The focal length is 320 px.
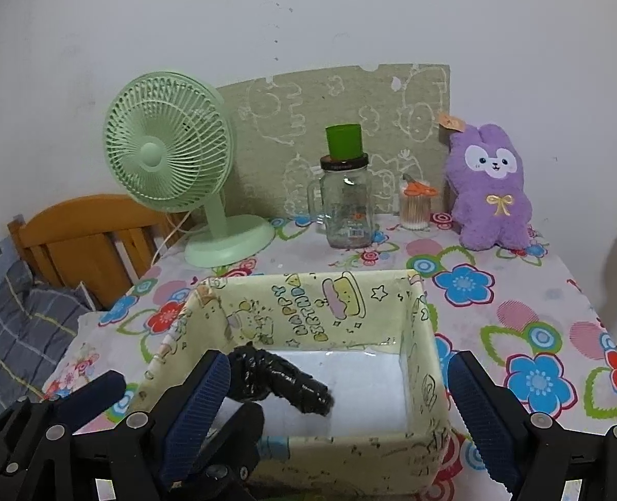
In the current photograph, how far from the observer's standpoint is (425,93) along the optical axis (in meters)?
0.477

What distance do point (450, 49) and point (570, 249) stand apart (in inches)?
19.61

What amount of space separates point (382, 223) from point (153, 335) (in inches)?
16.34

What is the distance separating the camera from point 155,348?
1.156ft

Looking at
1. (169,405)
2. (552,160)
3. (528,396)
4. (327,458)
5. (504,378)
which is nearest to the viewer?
(169,405)

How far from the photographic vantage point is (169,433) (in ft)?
0.221

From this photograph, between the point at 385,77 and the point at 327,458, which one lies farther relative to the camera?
the point at 385,77

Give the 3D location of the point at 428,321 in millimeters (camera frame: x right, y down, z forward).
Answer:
(80, 47, 197)

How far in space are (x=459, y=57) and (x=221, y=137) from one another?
412mm

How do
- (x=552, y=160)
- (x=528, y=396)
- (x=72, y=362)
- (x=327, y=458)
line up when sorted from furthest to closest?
(x=552, y=160)
(x=72, y=362)
(x=528, y=396)
(x=327, y=458)

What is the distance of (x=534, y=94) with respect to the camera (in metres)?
0.415

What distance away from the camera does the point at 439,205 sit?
566mm

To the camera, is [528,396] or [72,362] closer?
[528,396]

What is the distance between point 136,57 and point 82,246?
22.43 inches

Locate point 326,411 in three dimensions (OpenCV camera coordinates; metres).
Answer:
(0.013, 0.132, 0.237)

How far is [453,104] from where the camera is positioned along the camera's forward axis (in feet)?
1.550

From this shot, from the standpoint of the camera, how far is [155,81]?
34.2 cm

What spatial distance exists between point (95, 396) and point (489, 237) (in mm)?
489

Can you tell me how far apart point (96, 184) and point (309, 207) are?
1.919 feet

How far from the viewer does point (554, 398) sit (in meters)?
0.200

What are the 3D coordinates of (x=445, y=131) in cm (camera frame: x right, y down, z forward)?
(23.8, -21.7, 49.8)

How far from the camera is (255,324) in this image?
0.292 meters

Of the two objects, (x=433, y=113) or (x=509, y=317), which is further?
(x=433, y=113)
